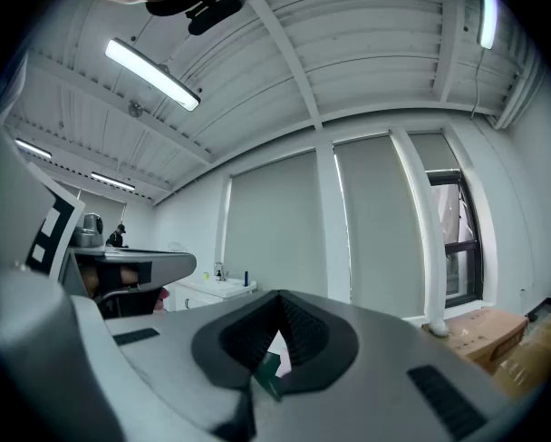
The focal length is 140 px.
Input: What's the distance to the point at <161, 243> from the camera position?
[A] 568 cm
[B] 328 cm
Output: [B]
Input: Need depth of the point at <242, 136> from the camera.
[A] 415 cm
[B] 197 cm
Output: [B]
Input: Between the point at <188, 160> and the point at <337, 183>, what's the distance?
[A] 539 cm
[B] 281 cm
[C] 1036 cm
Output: [B]
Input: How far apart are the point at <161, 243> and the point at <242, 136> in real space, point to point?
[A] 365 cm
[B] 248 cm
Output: [A]
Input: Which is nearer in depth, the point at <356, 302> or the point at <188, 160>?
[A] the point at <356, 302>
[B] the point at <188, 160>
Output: [A]
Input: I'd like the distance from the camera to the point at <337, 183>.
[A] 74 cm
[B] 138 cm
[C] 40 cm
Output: [B]
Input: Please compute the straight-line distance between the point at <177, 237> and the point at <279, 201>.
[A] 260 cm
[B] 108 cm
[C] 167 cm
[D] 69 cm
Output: [A]
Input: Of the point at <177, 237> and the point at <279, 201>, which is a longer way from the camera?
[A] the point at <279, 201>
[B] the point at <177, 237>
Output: [B]
